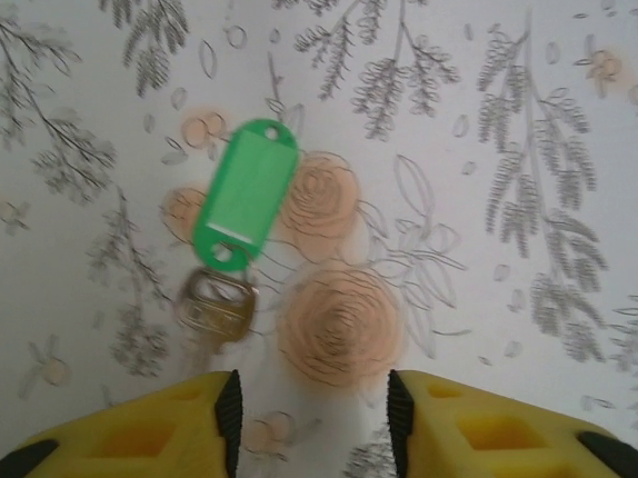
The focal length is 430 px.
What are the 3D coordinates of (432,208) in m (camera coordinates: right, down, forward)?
(0.036, -0.010, 0.137)

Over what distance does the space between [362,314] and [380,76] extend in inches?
2.94

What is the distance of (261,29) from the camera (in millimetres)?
132

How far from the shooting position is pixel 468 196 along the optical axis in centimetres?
13.7

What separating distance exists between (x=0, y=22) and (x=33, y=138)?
0.037m

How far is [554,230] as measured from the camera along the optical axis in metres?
0.138

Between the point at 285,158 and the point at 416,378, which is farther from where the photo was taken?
the point at 285,158

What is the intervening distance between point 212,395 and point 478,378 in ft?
0.311

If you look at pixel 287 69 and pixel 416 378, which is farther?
pixel 287 69

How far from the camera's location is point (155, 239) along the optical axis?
0.134 meters

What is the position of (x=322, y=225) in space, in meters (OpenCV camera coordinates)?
(0.001, -0.004, 0.136)

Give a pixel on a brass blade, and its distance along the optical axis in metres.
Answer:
[201, 352], 0.136 metres

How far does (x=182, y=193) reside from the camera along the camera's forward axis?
134mm

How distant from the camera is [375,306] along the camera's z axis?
137 millimetres

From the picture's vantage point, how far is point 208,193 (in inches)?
5.22

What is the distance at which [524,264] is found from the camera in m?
0.138

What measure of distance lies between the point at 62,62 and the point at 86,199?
43 millimetres
